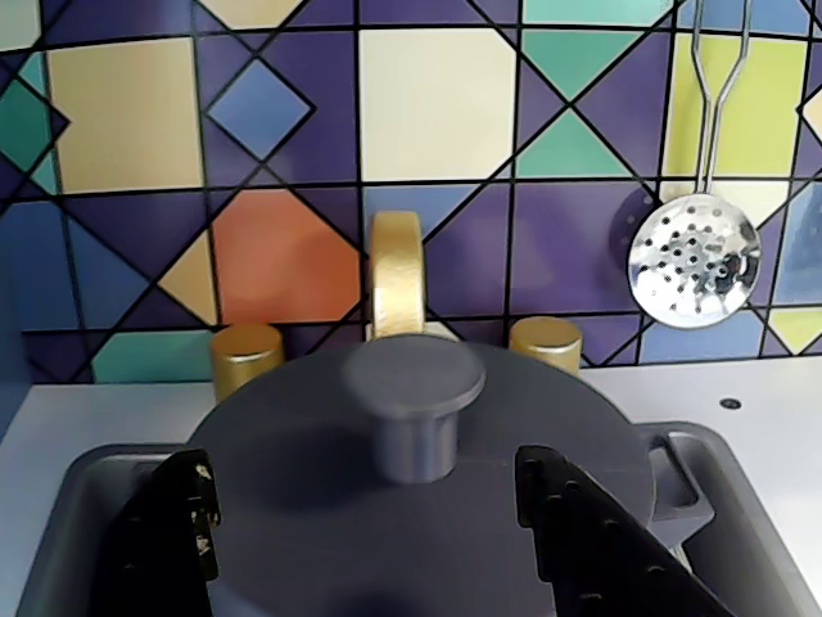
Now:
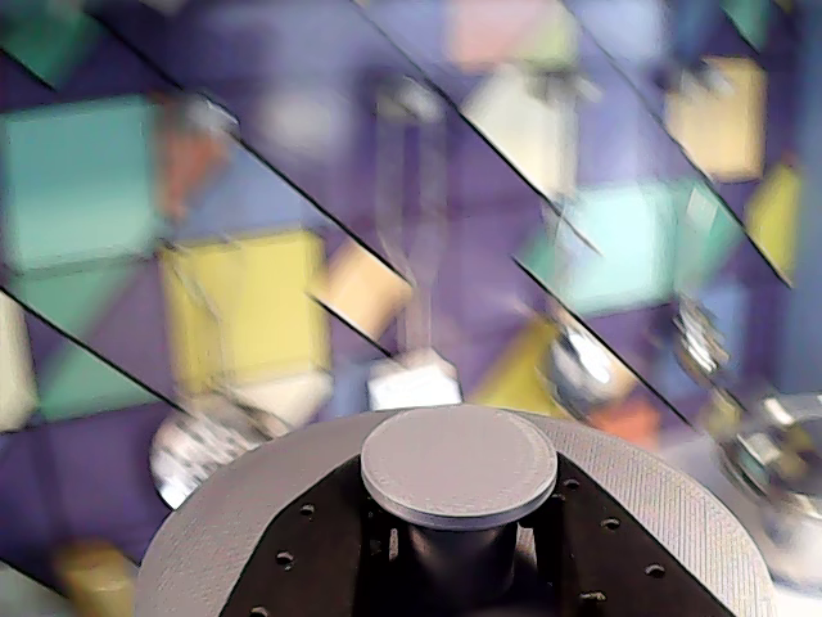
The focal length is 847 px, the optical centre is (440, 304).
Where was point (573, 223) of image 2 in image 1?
out of view
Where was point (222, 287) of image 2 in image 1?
[719, 70]
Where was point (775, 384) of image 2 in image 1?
out of view
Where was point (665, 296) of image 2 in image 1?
out of view
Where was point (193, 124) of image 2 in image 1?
out of view
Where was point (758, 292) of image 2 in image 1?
out of view
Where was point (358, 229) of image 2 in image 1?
out of view
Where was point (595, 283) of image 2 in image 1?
out of view
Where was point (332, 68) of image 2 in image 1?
out of view
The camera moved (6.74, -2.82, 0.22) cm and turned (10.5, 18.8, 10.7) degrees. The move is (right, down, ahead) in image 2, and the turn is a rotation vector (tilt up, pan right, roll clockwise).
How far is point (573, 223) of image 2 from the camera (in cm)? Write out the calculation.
Match in image 1: out of view, so can't triangulate
Depth ~ 37.0 cm
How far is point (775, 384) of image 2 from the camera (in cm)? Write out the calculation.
Match in image 1: out of view, so can't triangulate
Depth ~ 45.3 cm
